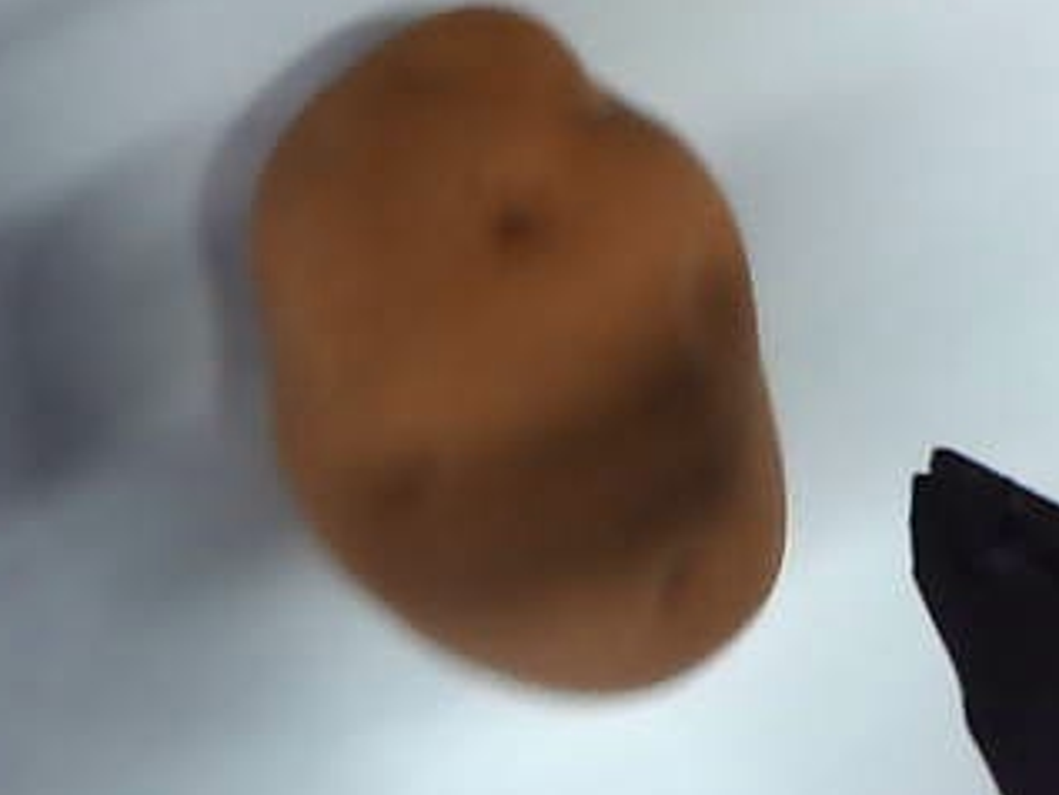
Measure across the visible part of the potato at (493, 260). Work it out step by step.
Real size ≈ 9.4 cm
Opposite edges: (451, 8), (565, 693)
Size in the image = √((565 − 451)² + (693 − 8)²) = 694 px
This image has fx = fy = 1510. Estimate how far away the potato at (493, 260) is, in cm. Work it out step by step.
Distance = focal length × real size ÷ size in the image = 1510 × 9.4 ÷ 694 = 20.5 cm
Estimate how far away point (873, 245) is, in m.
0.252
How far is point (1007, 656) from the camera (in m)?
0.117
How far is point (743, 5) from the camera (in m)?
0.253
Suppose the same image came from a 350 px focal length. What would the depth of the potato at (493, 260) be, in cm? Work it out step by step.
Distance = focal length × real size ÷ size in the image = 350 × 9.4 ÷ 694 = 4.7 cm
